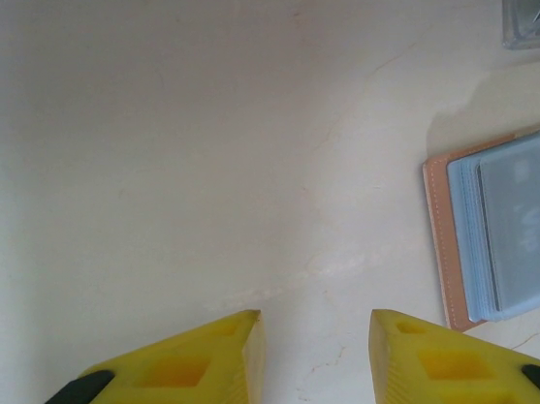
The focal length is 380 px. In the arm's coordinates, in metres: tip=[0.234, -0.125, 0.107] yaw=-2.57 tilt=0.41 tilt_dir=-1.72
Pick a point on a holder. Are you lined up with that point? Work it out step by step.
Holder: pixel (438, 235)
Spot straight below the gripper: (262, 234)
Offset right in the picture ~ 0.093 m
Offset up in the picture ~ -0.007 m
Picture right, in the arm's axes = (cos(yaw), sin(yaw)) = (cos(-2.57), sin(-2.57)) = (-0.841, -0.541)
Picture up, in the arm's axes = (-sin(yaw), cos(yaw)) = (0.541, -0.841)
Move = offset right * picture right + offset up * picture up = 0.093 * (-0.841, -0.541) + (-0.007) * (0.541, -0.841) = (-0.082, -0.044) m
Target = tip + move = (0.234, -0.125) + (-0.082, -0.044) = (0.152, -0.169) m
Distance to move = sqrt((-0.082)**2 + (-0.044)**2) = 0.093 m
Lined up (within 0.02 m)? 0.093 >= 0.02, so no
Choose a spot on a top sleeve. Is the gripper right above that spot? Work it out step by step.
Top sleeve: pixel (528, 217)
Spot straight below the gripper: (262, 234)
Offset right in the picture ~ 0.140 m
Offset up in the picture ~ 0.001 m
Picture right, in the arm's axes = (cos(yaw), sin(yaw)) = (cos(-2.57), sin(-2.57)) = (-0.841, -0.541)
Picture up, in the arm's axes = (-sin(yaw), cos(yaw)) = (0.541, -0.841)
Move = offset right * picture right + offset up * picture up = 0.140 * (-0.841, -0.541) + 0.001 * (0.541, -0.841) = (-0.117, -0.077) m
Target = tip + move = (0.234, -0.125) + (-0.117, -0.077) = (0.117, -0.202) m
Distance to move = sqrt((-0.117)**2 + (-0.077)**2) = 0.140 m
Lined up (within 0.02 m)? 0.140 >= 0.02, so no
